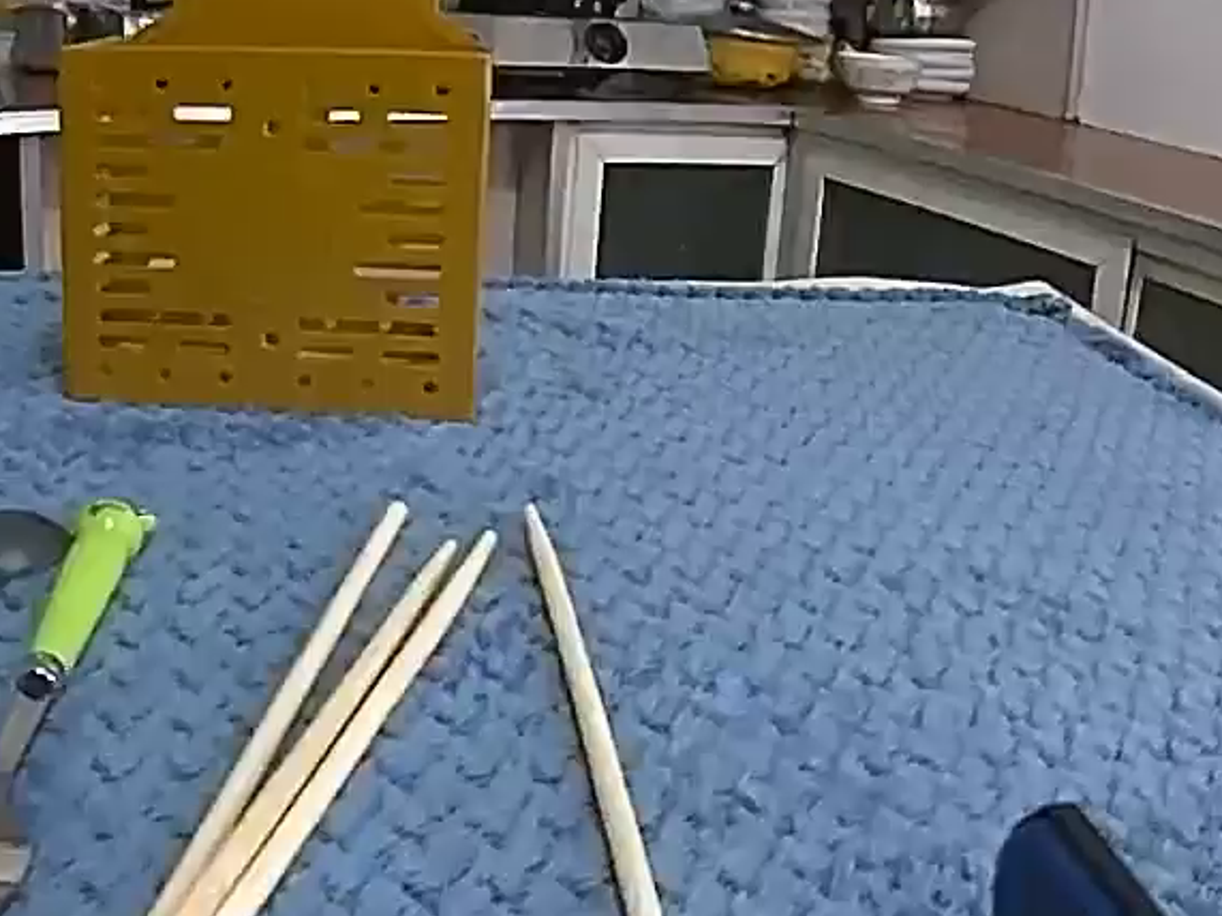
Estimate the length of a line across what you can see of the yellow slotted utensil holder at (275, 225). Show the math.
Physical size ≈ 15.1 cm
Edge pixels: (60, 164), (487, 186)
Size in the image = sqrt((487 - 60)^2 + (186 - 164)^2) = 428 px
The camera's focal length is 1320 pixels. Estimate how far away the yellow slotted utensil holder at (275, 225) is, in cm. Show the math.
Distance from the camera = focal length * physical size / size in the image = 1320 * 15.1 / 428 = 46.6 cm
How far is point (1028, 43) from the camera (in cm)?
183.7
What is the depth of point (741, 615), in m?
0.342
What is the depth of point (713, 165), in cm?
153.6
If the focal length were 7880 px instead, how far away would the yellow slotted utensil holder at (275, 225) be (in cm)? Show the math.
Distance from the camera = focal length * physical size / size in the image = 7880 * 15.1 / 428 = 278.0 cm
